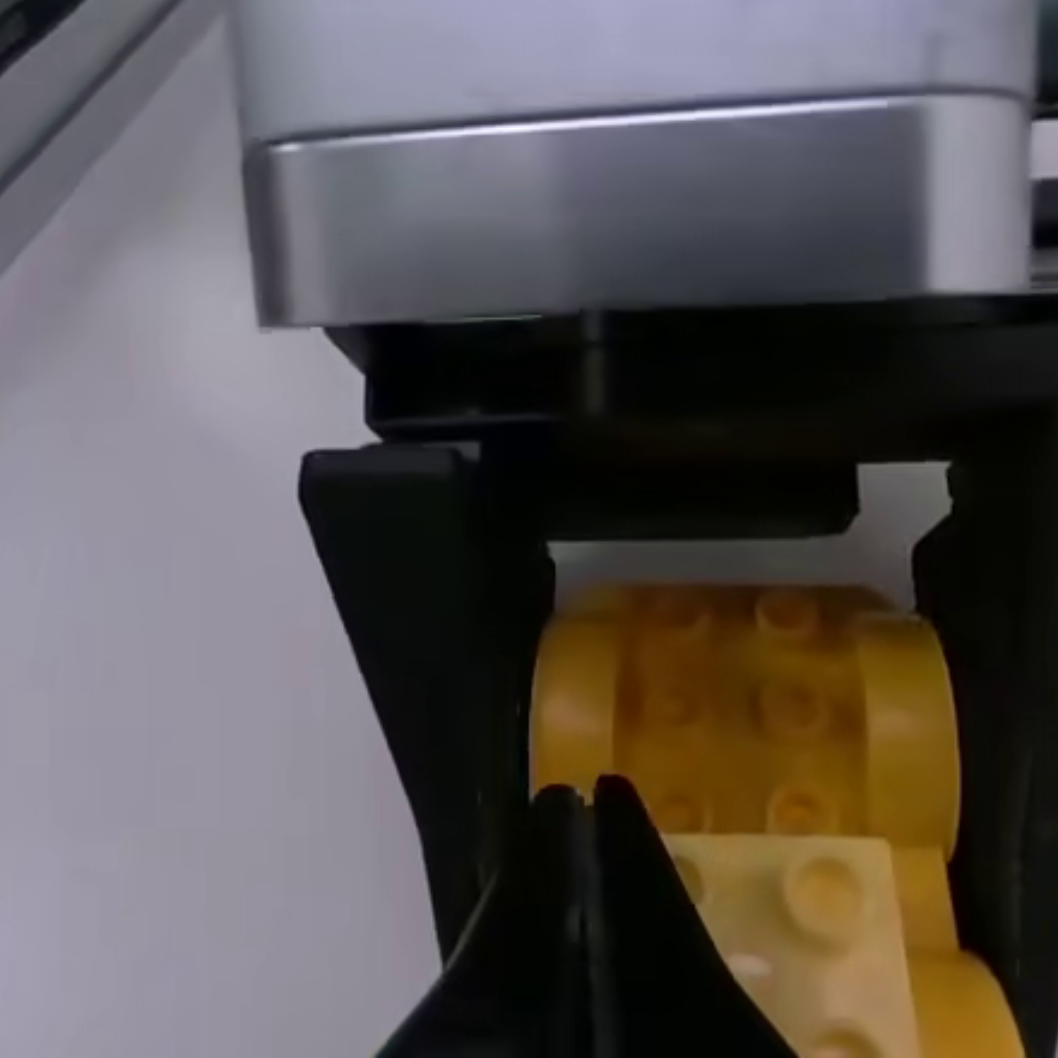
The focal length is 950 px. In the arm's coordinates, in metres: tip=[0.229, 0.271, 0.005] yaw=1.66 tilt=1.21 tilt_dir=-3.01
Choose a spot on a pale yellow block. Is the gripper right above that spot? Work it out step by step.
Pale yellow block: at (809, 926)
Spot straight below the gripper: (625, 976)
Offset right in the picture ≈ 0.021 m
Offset up in the picture ≈ -0.007 m (measured in the arm's xy plane; from this camera angle, the point appears above the landing spot)
Picture right, in the arm's axes = (cos(yaw), sin(yaw)) = (cos(1.66), sin(1.66)) = (-0.089, 0.996)
Picture up, in the arm's axes = (-sin(yaw), cos(yaw)) = (-0.996, -0.089)
Move = offset right × picture right + offset up × picture up = 0.021 × (-0.089, 0.996) + (-0.007) × (-0.996, -0.089) = (0.005, 0.022) m
Goal = tip + move = (0.229, 0.271) + (0.005, 0.022) = (0.234, 0.293) m
Length of the move = √(0.005² + 0.022²) = 0.023 m
Lined up (within 0.02 m)? 0.023 ≥ 0.02, so no
